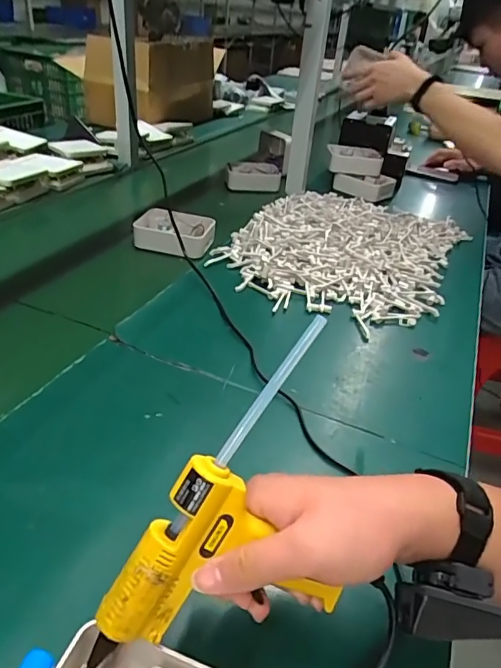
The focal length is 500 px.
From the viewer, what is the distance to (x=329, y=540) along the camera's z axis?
270 mm

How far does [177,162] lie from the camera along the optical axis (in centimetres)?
154.8

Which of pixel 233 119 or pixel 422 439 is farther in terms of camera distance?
pixel 233 119

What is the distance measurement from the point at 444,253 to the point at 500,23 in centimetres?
60.8

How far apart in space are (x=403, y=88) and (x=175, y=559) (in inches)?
46.24

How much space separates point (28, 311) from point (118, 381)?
0.222 meters

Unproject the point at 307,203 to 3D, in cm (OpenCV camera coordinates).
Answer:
(12.2, -27.8, 107.0)

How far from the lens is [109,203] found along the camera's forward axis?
4.029 feet

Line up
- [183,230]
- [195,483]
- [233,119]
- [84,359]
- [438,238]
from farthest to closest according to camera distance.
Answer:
1. [233,119]
2. [438,238]
3. [183,230]
4. [84,359]
5. [195,483]

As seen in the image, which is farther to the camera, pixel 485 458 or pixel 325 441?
pixel 485 458

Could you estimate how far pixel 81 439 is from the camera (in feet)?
1.589

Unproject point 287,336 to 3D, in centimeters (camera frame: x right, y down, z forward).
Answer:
(5.0, 0.4, 68.5)

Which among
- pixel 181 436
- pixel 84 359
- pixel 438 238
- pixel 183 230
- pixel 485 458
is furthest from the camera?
pixel 485 458

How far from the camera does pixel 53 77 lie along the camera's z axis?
2.507 m

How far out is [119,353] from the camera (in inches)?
23.91

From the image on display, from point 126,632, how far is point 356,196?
106.5 cm

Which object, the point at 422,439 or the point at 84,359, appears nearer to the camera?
the point at 422,439

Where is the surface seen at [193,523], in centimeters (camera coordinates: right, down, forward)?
(-3.3, 10.8, 28.6)

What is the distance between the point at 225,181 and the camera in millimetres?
1198

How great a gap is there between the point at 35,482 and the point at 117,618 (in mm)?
193

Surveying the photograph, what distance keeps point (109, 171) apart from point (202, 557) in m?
1.104

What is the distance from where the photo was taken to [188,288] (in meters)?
0.741

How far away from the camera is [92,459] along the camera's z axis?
1.514ft
